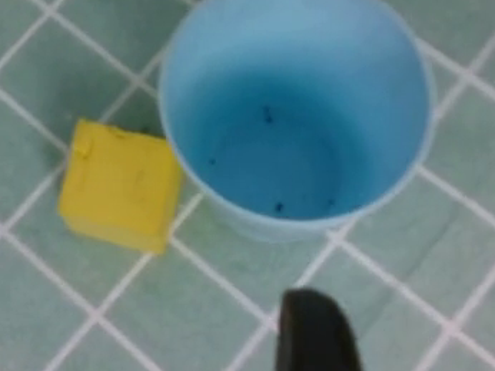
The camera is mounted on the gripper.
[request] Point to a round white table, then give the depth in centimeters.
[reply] I can't tell, because I don't see any round white table.
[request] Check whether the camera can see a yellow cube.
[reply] Yes.
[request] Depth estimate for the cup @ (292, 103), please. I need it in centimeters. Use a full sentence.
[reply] The camera is separated from the cup @ (292, 103) by 35.0 centimeters.
